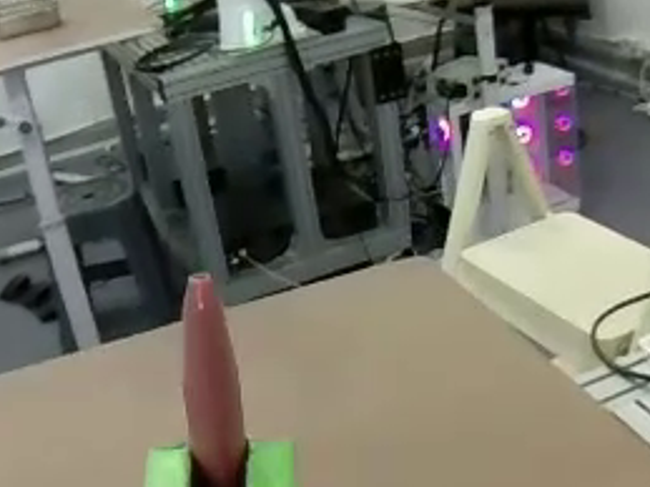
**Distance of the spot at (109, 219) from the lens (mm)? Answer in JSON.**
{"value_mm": 2517}

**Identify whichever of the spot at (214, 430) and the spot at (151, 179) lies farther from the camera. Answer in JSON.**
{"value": "spot at (151, 179)"}

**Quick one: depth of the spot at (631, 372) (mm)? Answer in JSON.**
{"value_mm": 815}

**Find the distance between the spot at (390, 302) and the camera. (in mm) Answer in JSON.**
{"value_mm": 730}

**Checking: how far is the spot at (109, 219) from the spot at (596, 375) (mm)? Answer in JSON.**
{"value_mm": 1901}

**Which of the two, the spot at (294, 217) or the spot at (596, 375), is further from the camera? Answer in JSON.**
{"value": "spot at (294, 217)"}

